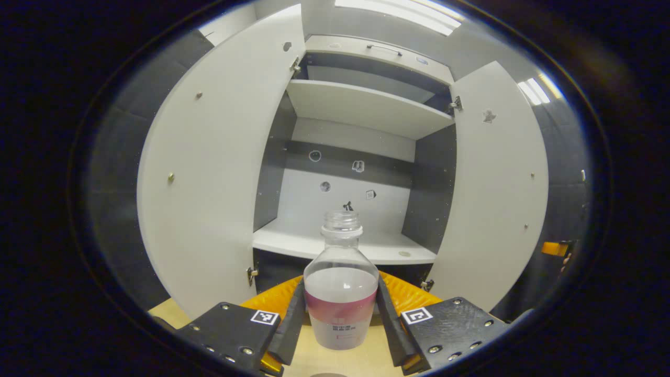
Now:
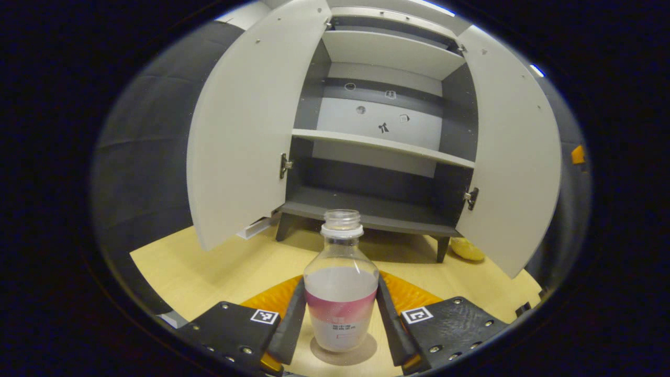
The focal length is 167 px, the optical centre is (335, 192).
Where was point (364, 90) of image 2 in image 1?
[330, 160]
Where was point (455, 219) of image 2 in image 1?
hidden
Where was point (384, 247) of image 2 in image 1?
hidden
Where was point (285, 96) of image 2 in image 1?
[237, 215]
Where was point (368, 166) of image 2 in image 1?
hidden
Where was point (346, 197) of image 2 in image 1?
hidden
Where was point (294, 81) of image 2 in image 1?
[246, 188]
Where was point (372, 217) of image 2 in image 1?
hidden
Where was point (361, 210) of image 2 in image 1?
hidden
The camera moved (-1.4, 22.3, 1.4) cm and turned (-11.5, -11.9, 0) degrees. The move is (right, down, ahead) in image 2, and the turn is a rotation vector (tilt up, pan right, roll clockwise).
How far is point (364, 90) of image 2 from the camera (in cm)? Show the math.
Same point in image 1: (330, 160)
Lens distortion: too large to triangulate
Depth ≈ 56.9 cm
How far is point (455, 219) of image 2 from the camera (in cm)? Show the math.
Same point in image 1: hidden, so can't triangulate
Depth ≈ 39.0 cm
